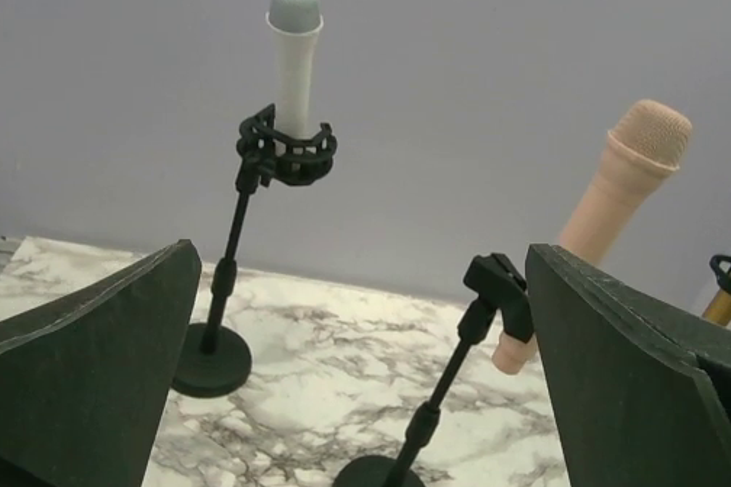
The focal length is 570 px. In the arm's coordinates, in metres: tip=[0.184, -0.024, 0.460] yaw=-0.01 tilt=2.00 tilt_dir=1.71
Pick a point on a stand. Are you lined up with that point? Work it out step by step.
Stand: at (422, 428)
Spot straight below the gripper: below the picture
Gap right in the picture ≈ 0.142 m
Gap up in the picture ≈ 0.262 m
Picture right, in the arm's axes = (cos(yaw), sin(yaw)) = (cos(-0.01), sin(-0.01)) = (1.000, -0.010)
Picture up, in the arm's axes = (-sin(yaw), cos(yaw)) = (0.010, 1.000)
Move = gap right × picture right + gap up × picture up = 0.142 × (1.000, -0.010) + 0.262 × (0.010, 1.000) = (0.145, 0.261) m
New position = tip + move = (0.184, -0.024) + (0.145, 0.261) = (0.329, 0.237) m
Length of the move = √(0.145² + 0.261²) = 0.299 m
Lined up (within 0.02 m)? 0.299 ≥ 0.02, so no
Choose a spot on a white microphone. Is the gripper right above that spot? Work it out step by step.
White microphone: at (295, 51)
Spot straight below the gripper: below the picture
Gap right in the picture ≈ -0.070 m
Gap up in the picture ≈ 0.387 m
Picture right, in the arm's axes = (cos(yaw), sin(yaw)) = (cos(-0.01), sin(-0.01)) = (1.000, -0.010)
Picture up, in the arm's axes = (-sin(yaw), cos(yaw)) = (0.010, 1.000)
Move = gap right × picture right + gap up × picture up = -0.070 × (1.000, -0.010) + 0.387 × (0.010, 1.000) = (-0.066, 0.388) m
New position = tip + move = (0.184, -0.024) + (-0.066, 0.388) = (0.118, 0.364) m
Length of the move = √((-0.066)² + 0.388²) = 0.394 m
Lined up (within 0.02 m)? 0.394 ≥ 0.02, so no
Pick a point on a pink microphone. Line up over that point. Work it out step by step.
Pink microphone: at (618, 196)
Spot straight below the gripper: below the picture
Gap right in the picture ≈ 0.175 m
Gap up in the picture ≈ 0.213 m
Picture right, in the arm's axes = (cos(yaw), sin(yaw)) = (cos(-0.01), sin(-0.01)) = (1.000, -0.010)
Picture up, in the arm's axes = (-sin(yaw), cos(yaw)) = (0.010, 1.000)
Move = gap right × picture right + gap up × picture up = 0.175 × (1.000, -0.010) + 0.213 × (0.010, 1.000) = (0.177, 0.211) m
New position = tip + move = (0.184, -0.024) + (0.177, 0.211) = (0.361, 0.187) m
Length of the move = √(0.177² + 0.211²) = 0.275 m
Lined up to begin with (within 0.02 m)? 0.275 ≥ 0.02, so no
